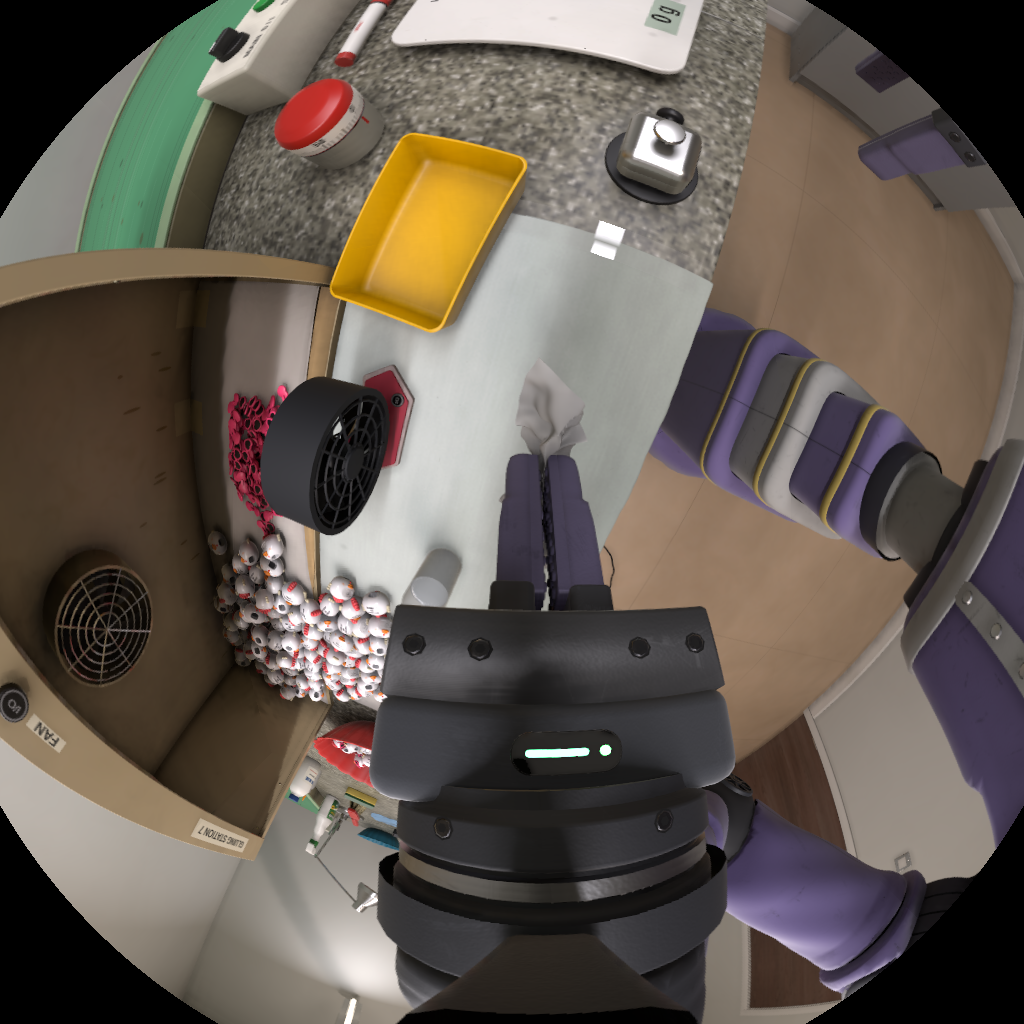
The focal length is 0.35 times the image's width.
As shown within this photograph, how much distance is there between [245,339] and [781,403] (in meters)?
0.564

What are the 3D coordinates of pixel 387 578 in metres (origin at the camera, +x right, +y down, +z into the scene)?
(-0.116, 0.062, 0.313)

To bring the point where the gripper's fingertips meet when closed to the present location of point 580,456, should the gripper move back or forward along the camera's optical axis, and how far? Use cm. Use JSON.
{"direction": "forward", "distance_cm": 10.8}

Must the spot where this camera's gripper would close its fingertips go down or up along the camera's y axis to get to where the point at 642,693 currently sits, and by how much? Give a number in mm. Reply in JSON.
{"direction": "down", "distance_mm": 49}

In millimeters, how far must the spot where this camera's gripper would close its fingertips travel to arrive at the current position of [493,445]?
119

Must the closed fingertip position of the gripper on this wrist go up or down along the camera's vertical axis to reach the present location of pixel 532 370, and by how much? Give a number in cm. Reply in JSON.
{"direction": "up", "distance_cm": 3.0}

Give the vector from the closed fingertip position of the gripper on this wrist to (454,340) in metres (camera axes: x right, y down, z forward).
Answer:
(-0.048, -0.097, 0.083)

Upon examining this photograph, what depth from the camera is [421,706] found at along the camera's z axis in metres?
0.055

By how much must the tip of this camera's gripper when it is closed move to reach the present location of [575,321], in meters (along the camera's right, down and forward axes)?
(0.029, -0.103, 0.068)

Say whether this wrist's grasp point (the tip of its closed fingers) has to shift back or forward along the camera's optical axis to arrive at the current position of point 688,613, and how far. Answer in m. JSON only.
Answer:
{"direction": "back", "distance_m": 0.060}

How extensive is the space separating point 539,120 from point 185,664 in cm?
68.1

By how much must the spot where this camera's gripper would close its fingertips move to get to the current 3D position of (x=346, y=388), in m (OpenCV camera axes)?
(-0.096, -0.049, 0.034)

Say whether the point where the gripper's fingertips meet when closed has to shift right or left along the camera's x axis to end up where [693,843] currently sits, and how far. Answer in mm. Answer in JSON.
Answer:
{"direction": "right", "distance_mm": 20}

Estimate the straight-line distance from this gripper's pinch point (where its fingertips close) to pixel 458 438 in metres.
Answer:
0.129

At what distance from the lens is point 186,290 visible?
18.0cm

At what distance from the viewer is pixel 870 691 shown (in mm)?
1041

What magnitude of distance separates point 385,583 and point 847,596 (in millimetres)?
1825

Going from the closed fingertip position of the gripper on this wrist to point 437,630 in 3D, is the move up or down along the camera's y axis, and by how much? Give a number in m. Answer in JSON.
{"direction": "down", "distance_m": 0.038}

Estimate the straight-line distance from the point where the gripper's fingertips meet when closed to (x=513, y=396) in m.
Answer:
0.114

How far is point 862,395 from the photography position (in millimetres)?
263
